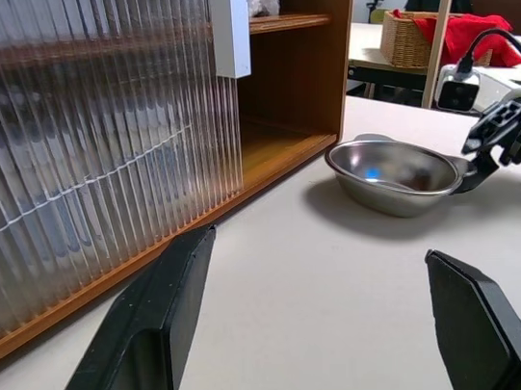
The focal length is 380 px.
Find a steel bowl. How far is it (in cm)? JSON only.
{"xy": [399, 178], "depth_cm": 42.9}
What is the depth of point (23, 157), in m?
0.199
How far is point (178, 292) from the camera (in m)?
0.074
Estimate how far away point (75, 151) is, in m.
0.221
